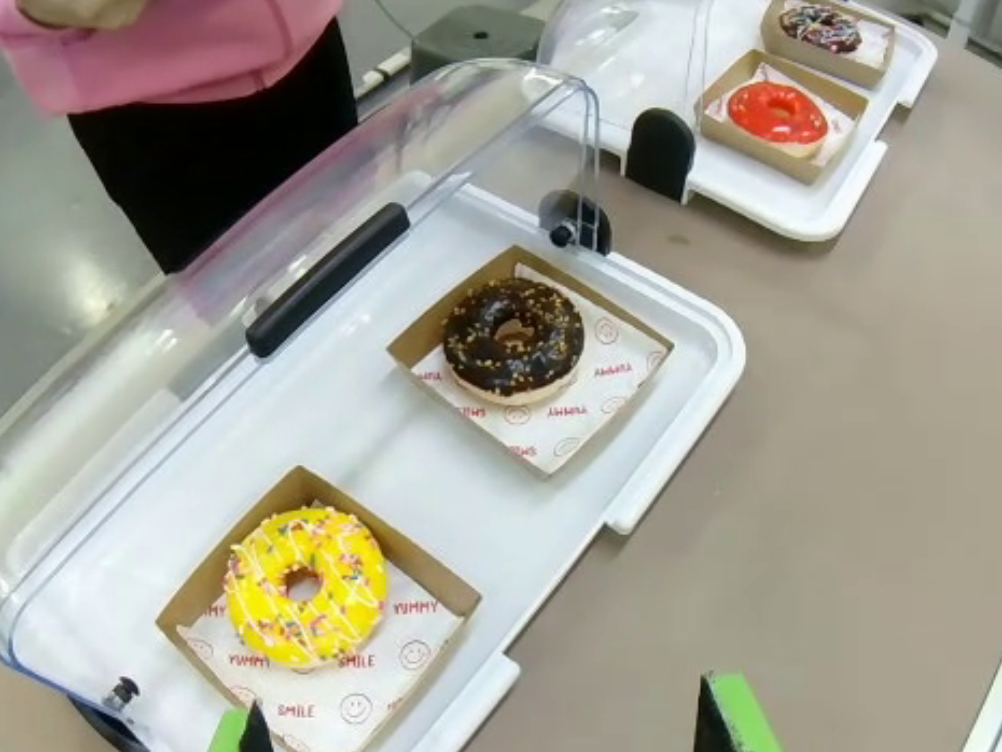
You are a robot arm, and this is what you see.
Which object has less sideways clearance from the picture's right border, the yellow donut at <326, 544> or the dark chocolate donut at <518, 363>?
The dark chocolate donut

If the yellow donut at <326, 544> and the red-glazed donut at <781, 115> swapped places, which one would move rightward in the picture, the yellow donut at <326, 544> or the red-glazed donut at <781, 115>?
The yellow donut

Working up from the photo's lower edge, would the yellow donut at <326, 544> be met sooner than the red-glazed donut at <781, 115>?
Yes

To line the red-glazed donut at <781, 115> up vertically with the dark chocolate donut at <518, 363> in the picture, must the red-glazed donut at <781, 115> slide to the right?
No

